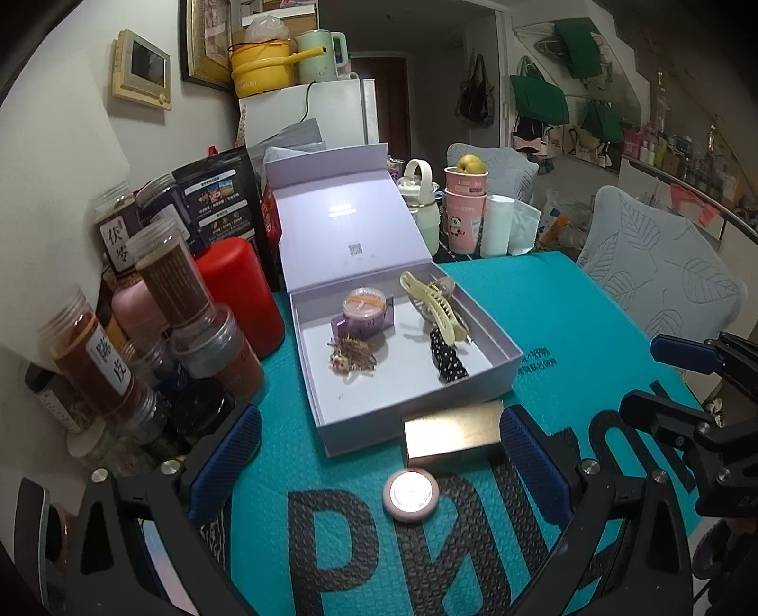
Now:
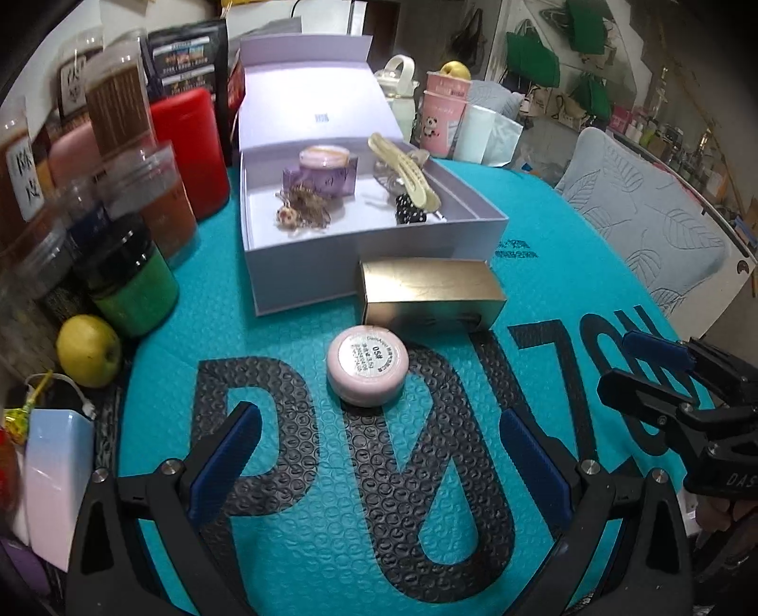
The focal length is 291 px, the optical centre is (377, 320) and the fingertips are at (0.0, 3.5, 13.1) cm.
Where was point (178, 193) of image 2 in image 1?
[246, 354]
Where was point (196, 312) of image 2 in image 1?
[278, 452]
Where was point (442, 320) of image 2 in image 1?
[466, 457]
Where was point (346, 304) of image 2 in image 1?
[394, 444]
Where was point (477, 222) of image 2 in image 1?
[497, 367]
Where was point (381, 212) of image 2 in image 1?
[418, 345]
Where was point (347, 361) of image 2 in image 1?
[396, 498]
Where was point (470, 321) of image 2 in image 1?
[490, 450]
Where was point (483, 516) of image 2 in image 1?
[488, 588]
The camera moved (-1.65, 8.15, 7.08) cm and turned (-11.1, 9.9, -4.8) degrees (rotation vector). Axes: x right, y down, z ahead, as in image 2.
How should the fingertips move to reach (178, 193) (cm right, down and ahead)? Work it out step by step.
In image 1: (246, 354)
Lens distortion: too large to triangulate
Estimated depth ≈ 19.7 cm
Right of the camera ≈ -17.8 cm
Down from the camera ≈ -11.4 cm
Offset = (right, down, depth) − fingertips = (-17.8, -11.4, 19.7) − (0.0, 3.5, 13.1) = (-17.8, -14.9, 6.6) cm
Between the fingers? no
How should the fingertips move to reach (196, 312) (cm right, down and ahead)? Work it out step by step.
In image 1: (278, 452)
Lens distortion: too large to triangulate
Estimated depth ≈ 19.8 cm
Right of the camera ≈ -14.3 cm
Down from the camera ≈ -0.7 cm
Offset = (right, down, depth) − fingertips = (-14.3, -0.7, 19.8) − (0.0, 3.5, 13.1) = (-14.3, -4.2, 6.7) cm
Between the fingers? no
